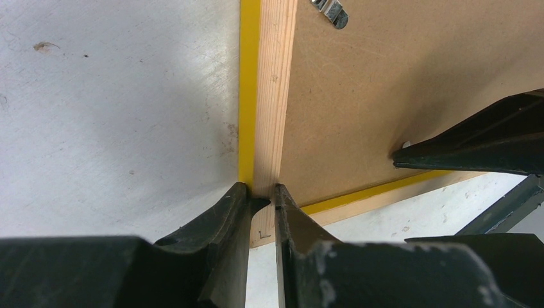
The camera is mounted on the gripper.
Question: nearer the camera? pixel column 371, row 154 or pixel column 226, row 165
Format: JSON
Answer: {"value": "pixel column 226, row 165"}

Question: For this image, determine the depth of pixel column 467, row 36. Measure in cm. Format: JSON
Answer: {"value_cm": 16.5}

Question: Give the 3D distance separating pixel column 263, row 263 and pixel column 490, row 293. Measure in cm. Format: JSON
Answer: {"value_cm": 19.4}

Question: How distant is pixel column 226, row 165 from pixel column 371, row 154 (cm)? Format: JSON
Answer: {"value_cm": 9.6}

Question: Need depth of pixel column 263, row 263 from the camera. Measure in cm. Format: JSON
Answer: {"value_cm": 21.1}

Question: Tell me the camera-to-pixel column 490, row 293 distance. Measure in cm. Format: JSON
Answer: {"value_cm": 3.0}

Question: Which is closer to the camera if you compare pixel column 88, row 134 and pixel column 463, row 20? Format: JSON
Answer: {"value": "pixel column 88, row 134"}

